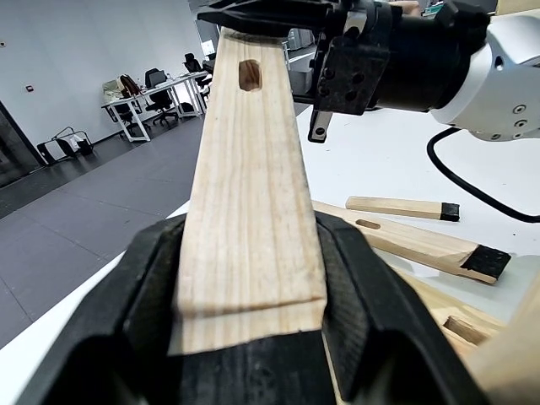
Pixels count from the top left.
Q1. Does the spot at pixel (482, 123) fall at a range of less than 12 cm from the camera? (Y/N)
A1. N.

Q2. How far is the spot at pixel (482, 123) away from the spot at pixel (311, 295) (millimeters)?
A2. Best guess: 166 mm.

